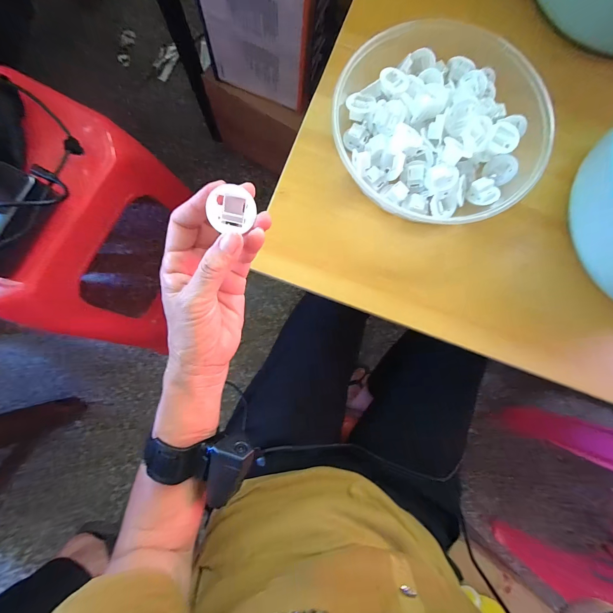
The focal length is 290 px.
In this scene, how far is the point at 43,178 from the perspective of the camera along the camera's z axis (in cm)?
34.9

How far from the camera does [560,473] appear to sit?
0.830 m

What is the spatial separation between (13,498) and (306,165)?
1.075 metres

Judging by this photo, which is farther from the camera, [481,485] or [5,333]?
[481,485]

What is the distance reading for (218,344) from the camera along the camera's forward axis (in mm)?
235

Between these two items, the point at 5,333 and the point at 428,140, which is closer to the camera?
the point at 428,140

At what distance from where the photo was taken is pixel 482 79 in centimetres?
31.4

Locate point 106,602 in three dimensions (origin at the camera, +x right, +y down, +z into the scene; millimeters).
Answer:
(-121, 180, 173)

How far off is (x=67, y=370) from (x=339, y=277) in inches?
34.29

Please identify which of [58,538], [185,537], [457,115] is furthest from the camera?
[58,538]

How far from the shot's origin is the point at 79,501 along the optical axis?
2.495ft

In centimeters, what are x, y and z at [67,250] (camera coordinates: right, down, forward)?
(-33.6, -7.8, 40.0)

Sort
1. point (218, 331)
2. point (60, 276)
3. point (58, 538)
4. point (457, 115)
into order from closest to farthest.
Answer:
point (218, 331)
point (457, 115)
point (60, 276)
point (58, 538)

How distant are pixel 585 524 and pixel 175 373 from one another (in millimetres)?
1165

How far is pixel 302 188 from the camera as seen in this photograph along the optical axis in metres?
0.329

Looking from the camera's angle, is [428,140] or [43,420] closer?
[428,140]

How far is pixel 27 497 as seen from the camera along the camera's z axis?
0.741 meters

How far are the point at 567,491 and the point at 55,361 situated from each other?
148.7cm

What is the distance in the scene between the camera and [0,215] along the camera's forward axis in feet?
1.091

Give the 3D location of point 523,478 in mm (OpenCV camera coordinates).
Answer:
(643, 509, 844)

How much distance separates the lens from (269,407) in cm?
42.4

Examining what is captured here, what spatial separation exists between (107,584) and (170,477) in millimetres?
75

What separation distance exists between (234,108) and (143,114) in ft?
0.892
